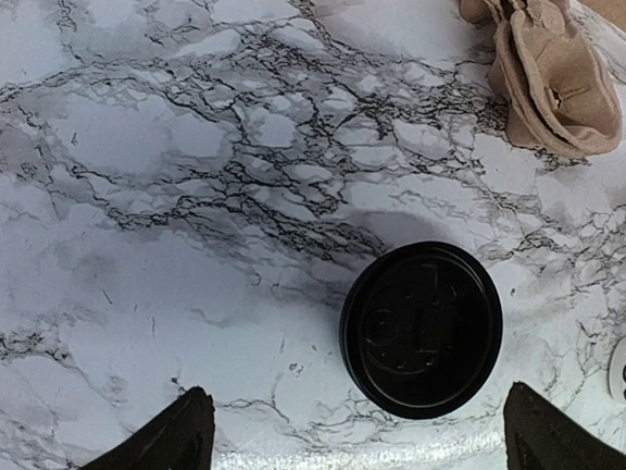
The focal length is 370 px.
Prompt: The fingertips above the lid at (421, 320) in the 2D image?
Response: No.

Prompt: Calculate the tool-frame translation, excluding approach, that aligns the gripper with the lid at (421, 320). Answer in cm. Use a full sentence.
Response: Aligning the claw with the lid at (421, 320) in gripper coordinates takes 3.5 cm to the right and 4.2 cm down.

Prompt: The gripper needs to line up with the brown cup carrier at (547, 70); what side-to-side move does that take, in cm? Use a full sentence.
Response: Compared with the fingertips, the brown cup carrier at (547, 70) sits off to the side by 15.2 cm to the right.

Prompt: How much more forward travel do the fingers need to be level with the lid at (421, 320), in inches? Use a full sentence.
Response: Along where the gripper points, the separation between its tips and the lid at (421, 320) is 3.4 in.

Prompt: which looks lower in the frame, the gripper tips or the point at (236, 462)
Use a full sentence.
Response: The point at (236, 462) is lower in the frame.

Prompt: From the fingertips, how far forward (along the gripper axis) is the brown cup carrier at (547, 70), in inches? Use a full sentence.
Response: Looking down the gripper's axis, the fingertips are behind the brown cup carrier at (547, 70) by 8.4 in.

